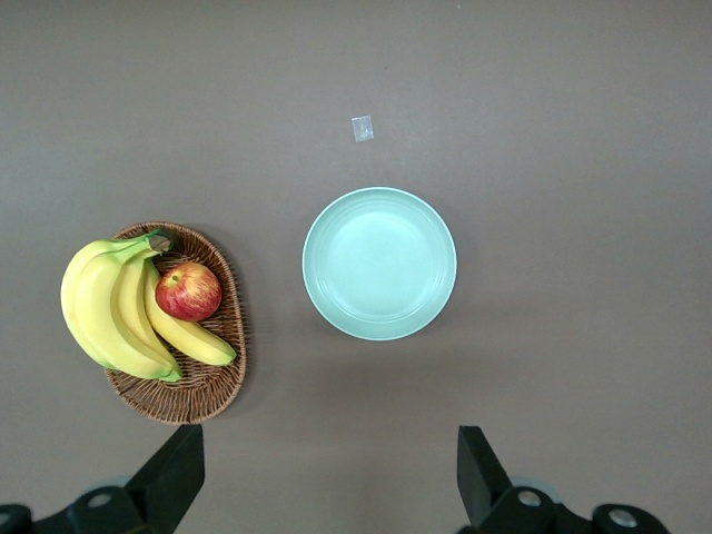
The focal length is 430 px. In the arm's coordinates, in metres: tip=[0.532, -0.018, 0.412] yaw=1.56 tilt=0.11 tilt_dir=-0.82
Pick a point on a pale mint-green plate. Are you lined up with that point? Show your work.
Pale mint-green plate: pixel (379, 260)
Spot straight below the gripper: (375, 268)
Gap right in the picture ≈ 0.006 m
Gap up in the picture ≈ 0.010 m
Picture right, in the arm's axes = (cos(yaw), sin(yaw)) = (cos(1.56), sin(1.56)) = (0.011, 1.000)
Picture up, in the arm's axes = (-sin(yaw), cos(yaw)) = (-1.000, 0.011)
Move = gap right · picture right + gap up · picture up = 0.006 · (0.011, 1.000) + 0.010 · (-1.000, 0.011) = (-0.010, 0.006) m
Target = tip + move = (0.532, -0.018) + (-0.010, 0.006) = (0.522, -0.012) m
Length of the move = √((-0.010)² + 0.006²) = 0.012 m
Lined up (within 0.02 m)? 0.012 < 0.02, so yes
